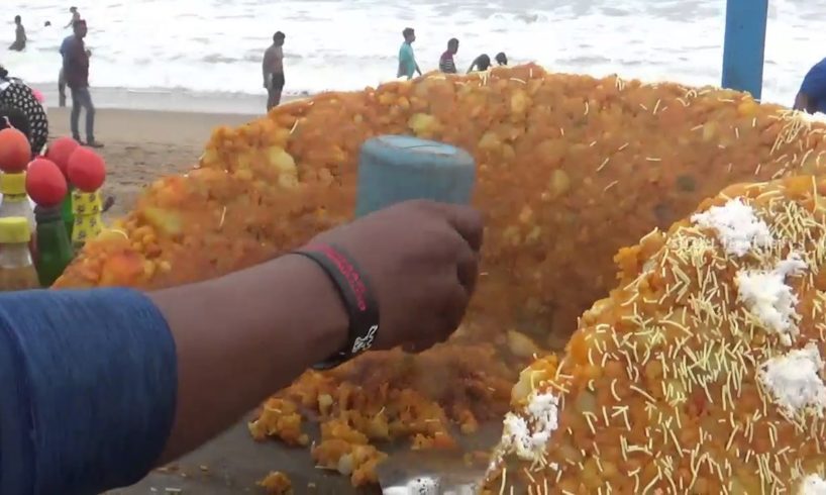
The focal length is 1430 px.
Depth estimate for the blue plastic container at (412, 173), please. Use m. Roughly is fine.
about 1.0 metres
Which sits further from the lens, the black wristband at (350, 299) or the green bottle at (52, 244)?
the green bottle
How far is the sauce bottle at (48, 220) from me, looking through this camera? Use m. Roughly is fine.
about 1.4 metres
